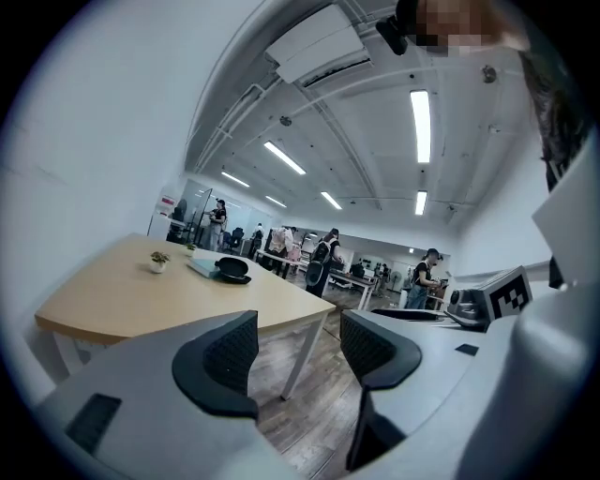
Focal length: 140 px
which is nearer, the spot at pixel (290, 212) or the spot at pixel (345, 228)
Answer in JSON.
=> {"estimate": "spot at pixel (345, 228)"}
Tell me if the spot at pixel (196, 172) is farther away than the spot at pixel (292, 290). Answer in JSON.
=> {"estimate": true}
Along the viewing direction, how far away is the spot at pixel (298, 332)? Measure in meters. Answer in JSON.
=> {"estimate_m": 1.57}
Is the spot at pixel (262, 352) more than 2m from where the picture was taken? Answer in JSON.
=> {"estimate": false}
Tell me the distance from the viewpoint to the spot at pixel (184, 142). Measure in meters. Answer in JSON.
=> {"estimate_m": 1.56}
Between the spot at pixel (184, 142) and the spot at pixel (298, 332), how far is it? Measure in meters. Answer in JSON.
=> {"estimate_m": 3.22}
